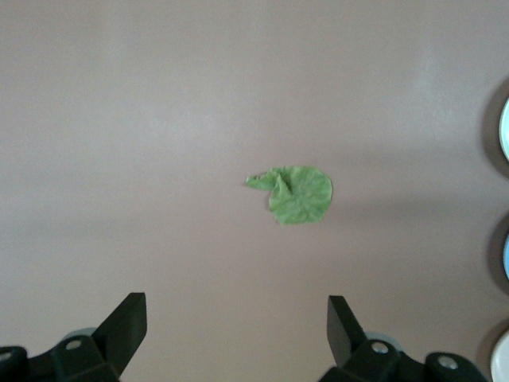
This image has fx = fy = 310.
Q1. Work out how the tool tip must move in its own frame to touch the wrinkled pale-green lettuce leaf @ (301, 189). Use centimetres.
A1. right: 8.6, then up: 3.9, then forward: 37.7

